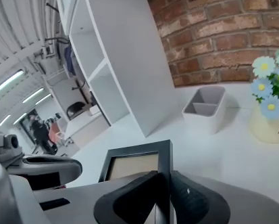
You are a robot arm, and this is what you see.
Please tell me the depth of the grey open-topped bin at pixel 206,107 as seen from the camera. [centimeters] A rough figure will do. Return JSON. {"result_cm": 23}
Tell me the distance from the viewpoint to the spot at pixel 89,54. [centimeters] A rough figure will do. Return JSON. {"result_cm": 45}
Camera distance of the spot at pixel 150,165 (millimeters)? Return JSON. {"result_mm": 118}
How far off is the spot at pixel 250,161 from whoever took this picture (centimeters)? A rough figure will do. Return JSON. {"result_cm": 10}
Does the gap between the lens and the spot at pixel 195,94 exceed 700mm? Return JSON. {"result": false}
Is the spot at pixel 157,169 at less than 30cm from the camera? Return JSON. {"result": true}
